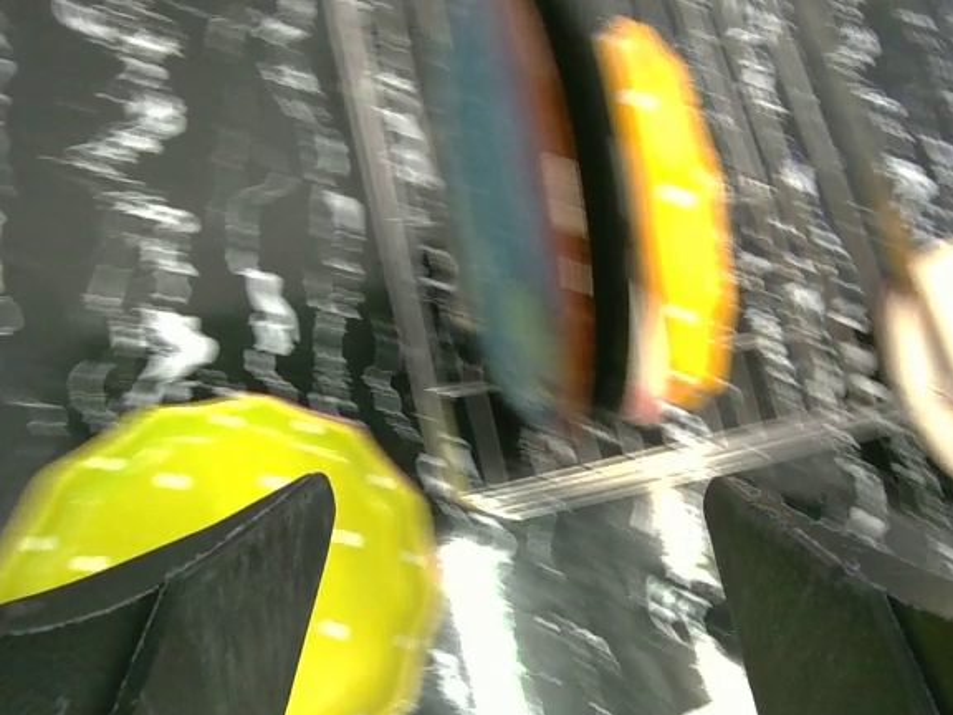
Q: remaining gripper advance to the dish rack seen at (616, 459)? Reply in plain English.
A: Looks like 0.164 m.
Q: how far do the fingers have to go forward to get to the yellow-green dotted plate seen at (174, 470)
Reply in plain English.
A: 0.101 m along the approach axis.
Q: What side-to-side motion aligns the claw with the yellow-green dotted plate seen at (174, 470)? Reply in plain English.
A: Roughly 0.179 m left.
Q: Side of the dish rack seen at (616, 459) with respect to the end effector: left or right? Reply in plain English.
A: Pretty sure it's right.
